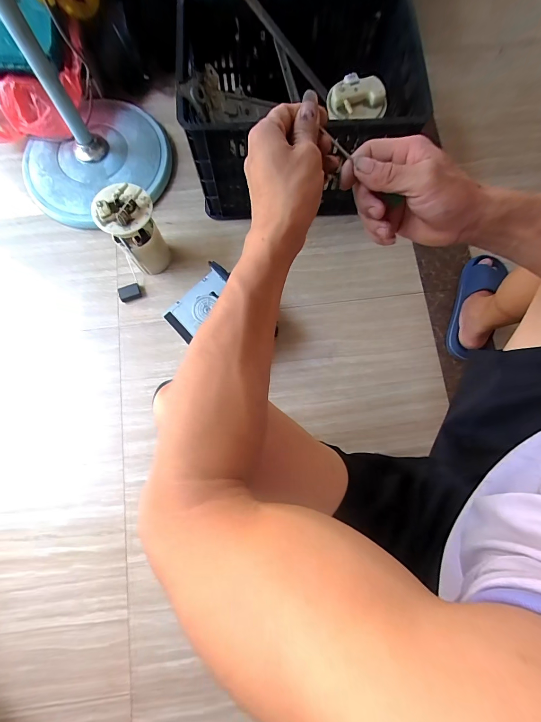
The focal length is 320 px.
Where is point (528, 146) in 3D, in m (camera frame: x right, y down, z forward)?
(0.723, -0.599, 0.889)

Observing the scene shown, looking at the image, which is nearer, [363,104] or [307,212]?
[307,212]

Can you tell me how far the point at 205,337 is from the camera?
24.4 cm

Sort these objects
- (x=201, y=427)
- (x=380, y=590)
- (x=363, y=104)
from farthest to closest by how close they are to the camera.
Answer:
(x=363, y=104) → (x=201, y=427) → (x=380, y=590)

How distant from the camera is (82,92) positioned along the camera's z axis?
0.80 metres

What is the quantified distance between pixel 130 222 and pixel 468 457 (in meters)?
0.72

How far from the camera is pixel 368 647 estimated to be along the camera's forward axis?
11.6 cm

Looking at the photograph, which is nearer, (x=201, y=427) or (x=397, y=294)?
(x=201, y=427)

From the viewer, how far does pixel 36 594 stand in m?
0.69

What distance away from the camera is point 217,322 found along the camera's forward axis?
0.25 m

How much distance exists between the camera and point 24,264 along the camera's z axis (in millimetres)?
825

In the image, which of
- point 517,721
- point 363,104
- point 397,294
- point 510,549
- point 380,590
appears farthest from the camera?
point 397,294

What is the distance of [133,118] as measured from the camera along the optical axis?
84.1 cm

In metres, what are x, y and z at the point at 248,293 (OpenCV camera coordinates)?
(-0.018, -0.053, 0.250)

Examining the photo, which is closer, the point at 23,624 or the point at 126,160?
the point at 23,624

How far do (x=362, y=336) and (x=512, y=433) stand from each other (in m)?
0.43

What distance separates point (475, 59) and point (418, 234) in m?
1.13

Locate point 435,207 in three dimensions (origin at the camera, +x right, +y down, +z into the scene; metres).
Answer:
(0.147, -0.136, 0.283)

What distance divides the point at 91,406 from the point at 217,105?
0.71 metres

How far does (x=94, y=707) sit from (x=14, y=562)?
0.34 metres

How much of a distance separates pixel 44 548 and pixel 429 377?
97.1 cm

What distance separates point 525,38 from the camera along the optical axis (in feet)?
3.09

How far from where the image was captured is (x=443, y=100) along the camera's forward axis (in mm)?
945
